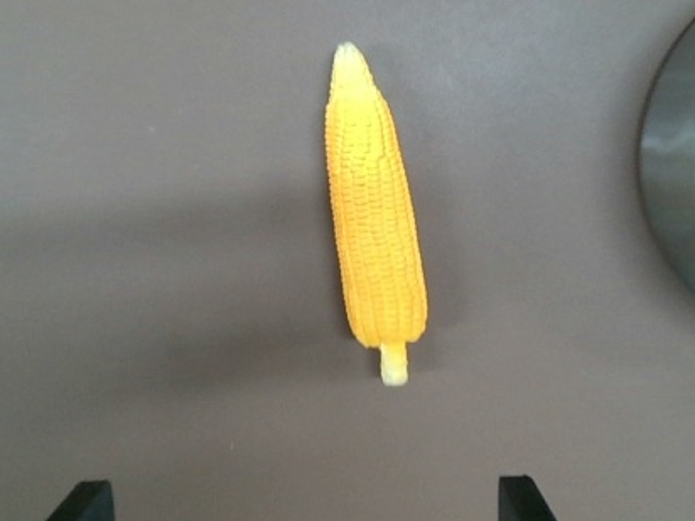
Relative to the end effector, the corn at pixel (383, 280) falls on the right.
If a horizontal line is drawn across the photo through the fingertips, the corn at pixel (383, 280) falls above it.
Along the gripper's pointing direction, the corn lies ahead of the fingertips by 0.218 metres.
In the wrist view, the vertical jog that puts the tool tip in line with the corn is 0.017 metres up.
